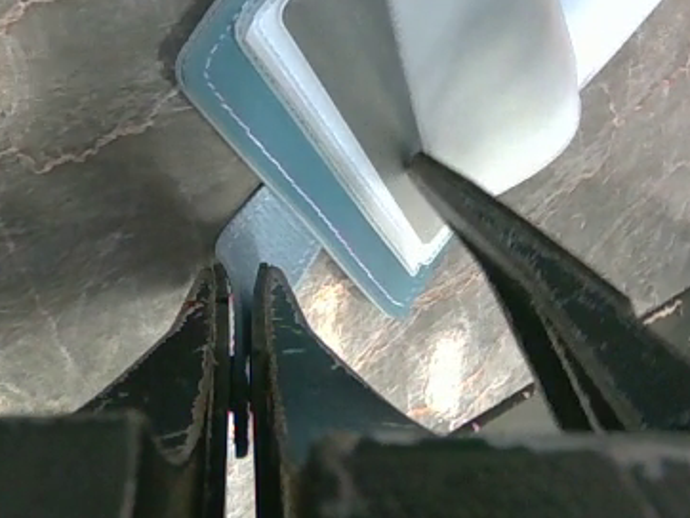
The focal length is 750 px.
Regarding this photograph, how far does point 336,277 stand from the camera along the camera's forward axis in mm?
184

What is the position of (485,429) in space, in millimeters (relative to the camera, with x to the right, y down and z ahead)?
(6, 8, 35)

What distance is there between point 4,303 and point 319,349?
2.28 inches

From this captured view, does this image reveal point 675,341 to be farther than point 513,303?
Yes

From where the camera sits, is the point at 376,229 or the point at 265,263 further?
the point at 376,229

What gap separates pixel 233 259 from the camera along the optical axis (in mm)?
156

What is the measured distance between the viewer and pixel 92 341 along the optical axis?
139 mm

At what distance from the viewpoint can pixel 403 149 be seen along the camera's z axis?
16.9cm

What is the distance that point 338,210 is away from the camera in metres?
0.17

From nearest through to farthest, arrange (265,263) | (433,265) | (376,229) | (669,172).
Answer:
(265,263)
(376,229)
(433,265)
(669,172)

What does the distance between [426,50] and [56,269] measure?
0.285ft

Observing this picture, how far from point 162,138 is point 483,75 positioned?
0.07 m

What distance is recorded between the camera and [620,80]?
257mm

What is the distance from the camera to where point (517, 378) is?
286 mm

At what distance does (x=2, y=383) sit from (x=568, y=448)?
117 mm

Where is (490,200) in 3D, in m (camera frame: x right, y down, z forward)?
(0.029, -0.012, 0.155)

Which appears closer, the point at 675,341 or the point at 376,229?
the point at 376,229

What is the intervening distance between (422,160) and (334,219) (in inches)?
0.93

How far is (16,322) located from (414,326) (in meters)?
0.12

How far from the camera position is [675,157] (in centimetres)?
31.8

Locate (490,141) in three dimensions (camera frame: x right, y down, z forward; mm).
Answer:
(34, -28, 180)

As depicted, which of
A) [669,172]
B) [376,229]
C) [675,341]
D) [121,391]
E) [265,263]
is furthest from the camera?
[675,341]

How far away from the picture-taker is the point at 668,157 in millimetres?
313
